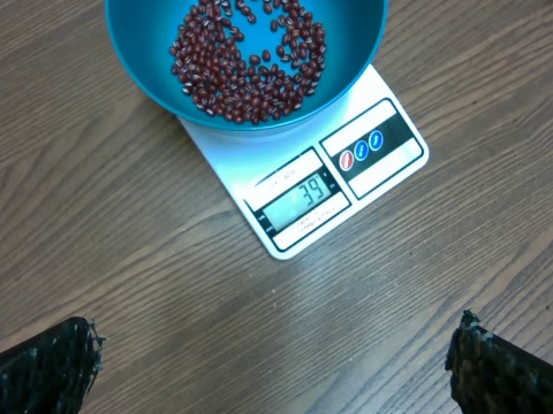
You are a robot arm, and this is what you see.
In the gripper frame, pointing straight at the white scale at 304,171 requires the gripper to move down.
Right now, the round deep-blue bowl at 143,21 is 23.9 centimeters from the gripper tips.
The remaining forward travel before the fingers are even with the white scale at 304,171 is 20.1 centimeters.
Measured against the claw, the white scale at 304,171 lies right.
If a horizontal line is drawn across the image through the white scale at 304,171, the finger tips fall below it.
